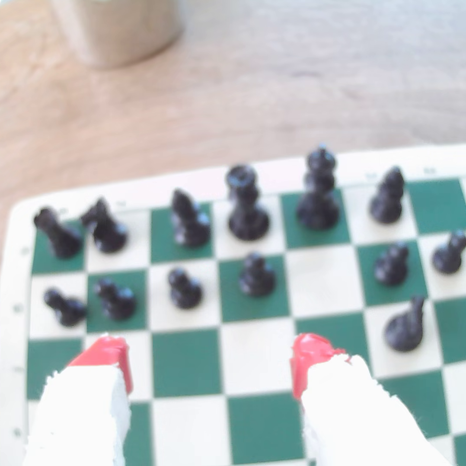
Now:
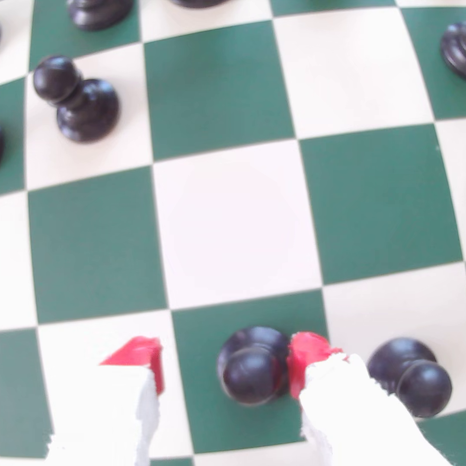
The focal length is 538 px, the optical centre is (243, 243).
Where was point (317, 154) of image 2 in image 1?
[302, 324]
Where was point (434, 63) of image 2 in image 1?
[368, 276]
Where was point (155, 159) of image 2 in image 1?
[222, 323]
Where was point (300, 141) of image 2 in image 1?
[294, 318]
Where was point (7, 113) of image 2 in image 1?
[137, 285]
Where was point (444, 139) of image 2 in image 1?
[368, 317]
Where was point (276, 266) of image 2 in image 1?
[278, 377]
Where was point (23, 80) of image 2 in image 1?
[147, 269]
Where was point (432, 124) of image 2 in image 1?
[362, 310]
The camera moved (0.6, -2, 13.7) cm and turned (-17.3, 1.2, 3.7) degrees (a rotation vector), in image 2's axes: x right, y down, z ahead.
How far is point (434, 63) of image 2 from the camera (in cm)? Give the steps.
In image 1: (368, 276)
Lens distortion: too large to triangulate
Estimated depth ≈ 13.1 cm
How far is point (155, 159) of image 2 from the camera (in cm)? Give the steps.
In image 1: (222, 323)
Lens distortion: small
With the camera's turn undone = (222, 323) rotated by (17.3, -1.2, -3.7) degrees = (211, 161)
Parallax in x = 211 − 155 = 56 px
Pixels from centre = 211 − 243 = -32 px
Depth = (focal length × move right − pixels from centre × move ahead) ÷ parallax = (538 × 0.6 − (-32) × 13.7) ÷ 56 = (322.8 − (-438.4)) ÷ 56 = 761.2 ÷ 56 = 13.6 cm
